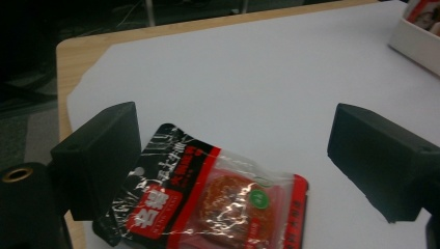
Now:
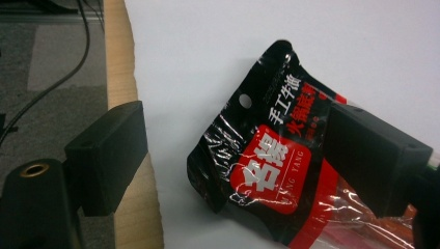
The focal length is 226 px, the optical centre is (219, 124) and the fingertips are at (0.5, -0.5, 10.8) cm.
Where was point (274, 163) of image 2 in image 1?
[157, 207]
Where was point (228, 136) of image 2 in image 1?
[128, 196]
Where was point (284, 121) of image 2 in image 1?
[170, 177]
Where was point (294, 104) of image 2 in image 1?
[179, 163]
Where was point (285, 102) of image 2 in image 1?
[172, 163]
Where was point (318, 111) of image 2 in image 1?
[194, 165]
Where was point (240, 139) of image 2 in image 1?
[134, 197]
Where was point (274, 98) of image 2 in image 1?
[163, 163]
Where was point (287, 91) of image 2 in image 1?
[174, 155]
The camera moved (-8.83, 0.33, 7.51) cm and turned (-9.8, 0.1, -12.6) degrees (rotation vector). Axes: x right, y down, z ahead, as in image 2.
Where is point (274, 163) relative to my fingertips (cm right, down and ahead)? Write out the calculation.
Same point in image 1: (157, 207)
Lens distortion: small
With the camera's turn undone = (157, 207) rotated by (9.8, -0.1, 12.6) degrees = (147, 151)
Disparity in x = 147 - 274 = -127 px
Pixels from centre = 147 - 219 = -72 px
Depth = (focal length * move right - pixels from centre * move ahead) / disparity = (226 * (-8.83) - (-72) * 7.51) / (-127) = (-1995.58 - (-540.72)) / (-127) = -1454.86 / (-127) = 11.5 cm
Right of the camera = (x - centre x) * depth / focal length = (274 - 219) * 11.5 / 226 = 2.8 cm
Down from the camera = (y - centre y) * depth / focal length = (163 - 124) * 11.5 / 226 = 2.0 cm
Offset = (right, down, depth) - fingertips = (2.8, 2.0, 11.5) - (0.5, -0.5, 10.8) = (2.3, 2.5, 0.7) cm
Between the fingers? no
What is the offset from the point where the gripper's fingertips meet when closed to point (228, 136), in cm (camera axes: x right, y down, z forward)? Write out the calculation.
Same point in image 1: (128, 196)
Lens distortion: small
With the camera's turn undone = (128, 196) rotated by (9.8, -0.1, 12.6) degrees = (121, 135)
Disparity in x = 121 - 228 = -107 px
Pixels from centre = 121 - 219 = -98 px
Depth = (focal length * move right - pixels from centre * move ahead) / disparity = (226 * (-8.83) - (-98) * 7.51) / (-107) = (-1995.58 - (-735.98)) / (-107) = -1259.6 / (-107) = 11.8 cm
Right of the camera = (x - centre x) * depth / focal length = (228 - 219) * 11.8 / 226 = 0.5 cm
Down from the camera = (y - centre y) * depth / focal length = (136 - 124) * 11.8 / 226 = 0.6 cm
Offset = (right, down, depth) - fingertips = (0.5, 0.6, 11.8) - (0.5, -0.5, 10.8) = (0.0, 1.1, 1.0) cm
Between the fingers? maybe
